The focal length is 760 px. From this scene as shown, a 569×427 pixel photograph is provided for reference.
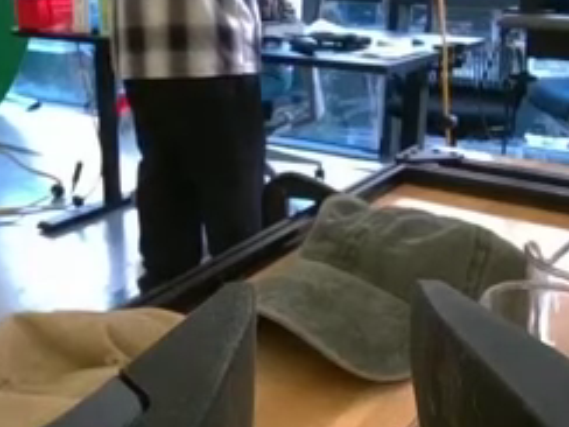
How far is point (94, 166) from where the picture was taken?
142.30 inches

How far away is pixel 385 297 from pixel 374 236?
4.8 centimetres

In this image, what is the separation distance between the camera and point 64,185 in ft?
11.355

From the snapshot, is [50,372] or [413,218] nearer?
[50,372]

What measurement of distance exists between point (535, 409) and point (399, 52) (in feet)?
7.325

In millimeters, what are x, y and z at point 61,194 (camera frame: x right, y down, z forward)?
(-1006, -85, 3386)

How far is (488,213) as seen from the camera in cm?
75.5

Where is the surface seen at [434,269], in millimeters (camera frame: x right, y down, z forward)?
(99, 37, 505)

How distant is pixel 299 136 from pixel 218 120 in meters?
2.334

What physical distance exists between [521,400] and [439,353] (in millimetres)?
21

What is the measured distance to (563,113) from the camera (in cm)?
266.7

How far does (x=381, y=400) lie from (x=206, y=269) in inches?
7.17

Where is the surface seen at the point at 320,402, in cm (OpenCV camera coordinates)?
(2.1, 10.9, 44.3)

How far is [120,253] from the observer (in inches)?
111.23

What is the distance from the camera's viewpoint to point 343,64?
2.082 m

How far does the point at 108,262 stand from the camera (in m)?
2.751

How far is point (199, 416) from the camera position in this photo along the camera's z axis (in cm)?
6.6

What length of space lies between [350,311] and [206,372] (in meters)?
0.406

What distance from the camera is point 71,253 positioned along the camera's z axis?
9.208ft
